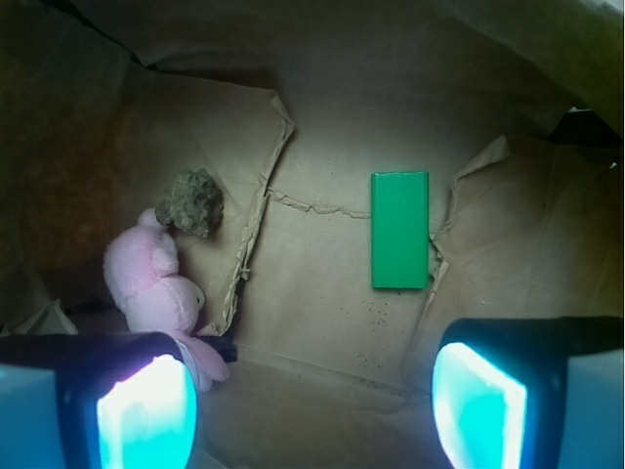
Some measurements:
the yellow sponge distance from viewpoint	not in this picture
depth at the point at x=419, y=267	16 centimeters
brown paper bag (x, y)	x=322, y=293
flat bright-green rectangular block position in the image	x=399, y=231
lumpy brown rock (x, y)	x=191, y=202
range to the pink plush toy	15 centimeters
